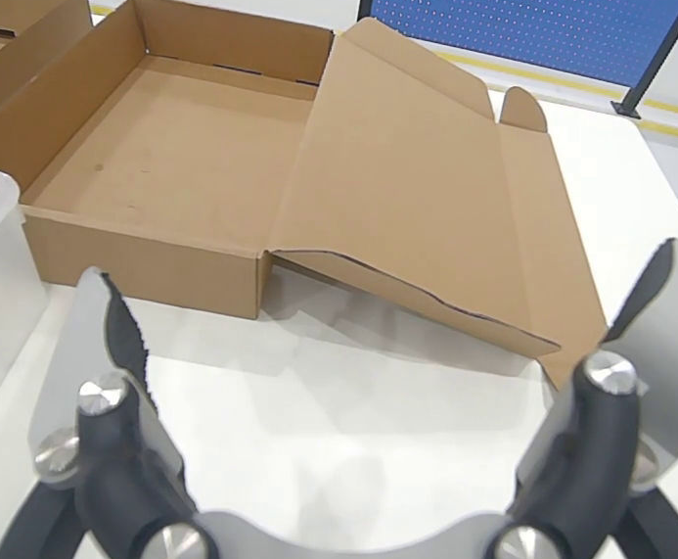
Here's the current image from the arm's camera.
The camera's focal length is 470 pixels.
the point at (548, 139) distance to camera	50.9cm
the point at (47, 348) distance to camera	29.3cm
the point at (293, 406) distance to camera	29.0cm
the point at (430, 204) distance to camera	36.8cm
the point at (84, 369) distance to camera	9.3cm
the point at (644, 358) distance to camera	8.4cm
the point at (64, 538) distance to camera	8.2cm
